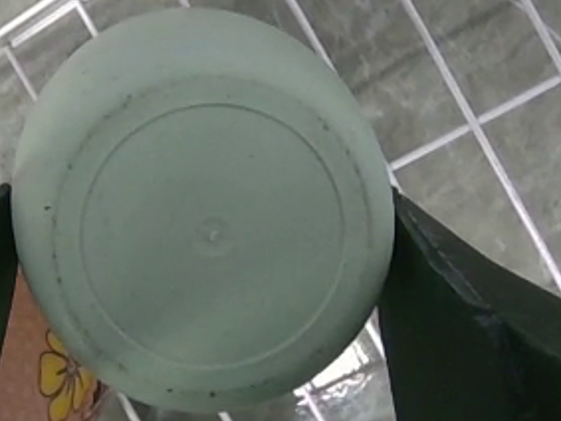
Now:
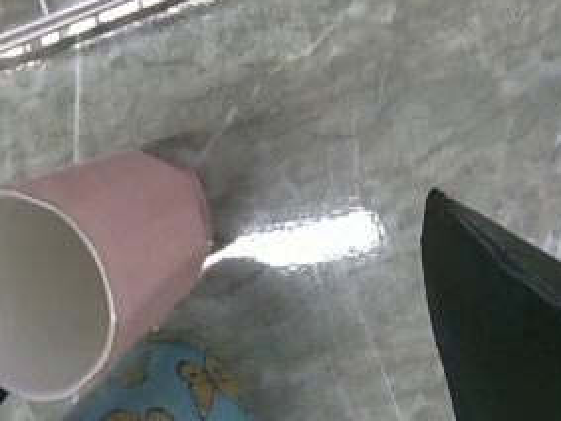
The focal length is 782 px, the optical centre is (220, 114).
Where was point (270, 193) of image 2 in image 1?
out of view
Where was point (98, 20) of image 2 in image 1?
out of view
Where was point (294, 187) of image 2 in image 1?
out of view
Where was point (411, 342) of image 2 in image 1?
out of view
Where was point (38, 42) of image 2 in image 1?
out of view
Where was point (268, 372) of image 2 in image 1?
out of view
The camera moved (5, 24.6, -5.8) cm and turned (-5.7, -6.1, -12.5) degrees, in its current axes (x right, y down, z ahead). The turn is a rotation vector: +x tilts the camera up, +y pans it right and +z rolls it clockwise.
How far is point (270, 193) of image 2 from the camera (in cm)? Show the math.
Same point in image 1: out of view, so can't triangulate
Depth by eye ≈ 36.8 cm
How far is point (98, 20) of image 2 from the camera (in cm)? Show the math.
Same point in image 1: out of view, so can't triangulate
Depth by eye ≈ 38.1 cm
